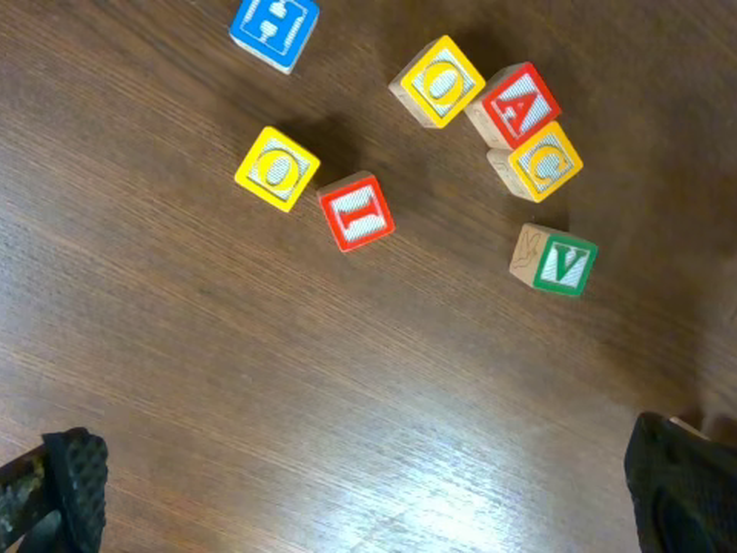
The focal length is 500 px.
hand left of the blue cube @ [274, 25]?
no

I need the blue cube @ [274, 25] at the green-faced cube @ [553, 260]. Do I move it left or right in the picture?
right

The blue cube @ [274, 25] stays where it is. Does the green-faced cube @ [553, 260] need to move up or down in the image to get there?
up

